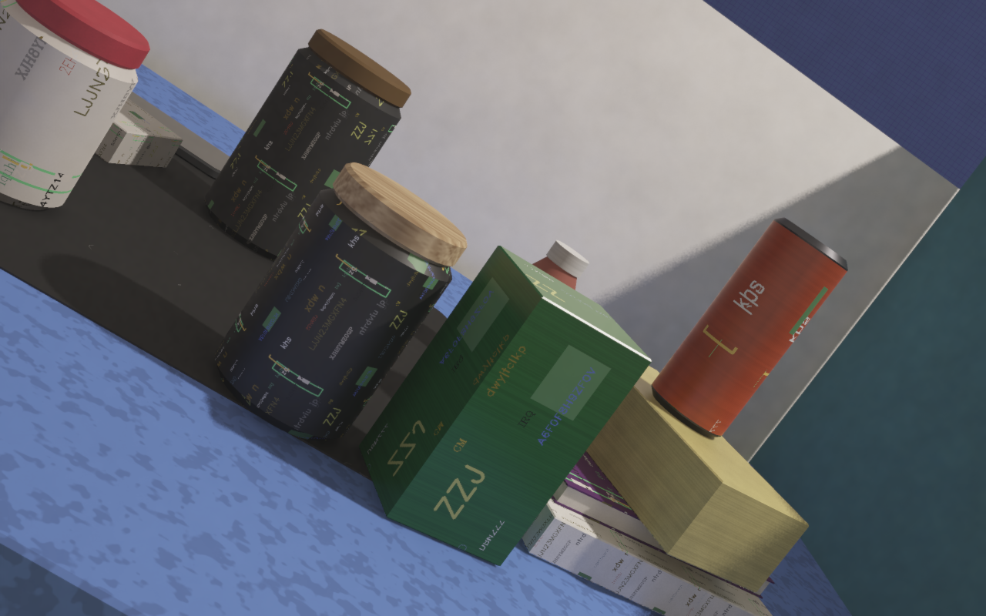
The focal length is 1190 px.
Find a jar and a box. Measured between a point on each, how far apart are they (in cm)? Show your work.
Jar: at (339, 305), depth ≈ 55.7 cm
Box: at (499, 408), depth ≈ 55.7 cm
Difference across the image ≈ 8.9 cm
Depth difference = 55.7 - 55.7 = 0.0 cm
Total distance = √(difference across the image² + depth difference²) = √(8.9² + 0.0²) = 8.9 cm
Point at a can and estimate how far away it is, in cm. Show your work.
Pixel: (748, 328)
Opposite edges: (680, 420), (815, 238)
Size in pixels = √((815 - 680)² + (420 - 238)²) = 227 px
Actual size ≈ 13.3 cm
Depth = focal length · actual size / size in pixels = 1190 · 13.3 / 227 = 69.7 cm
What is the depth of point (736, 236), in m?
1.251
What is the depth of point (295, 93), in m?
0.797
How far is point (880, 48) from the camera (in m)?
2.996
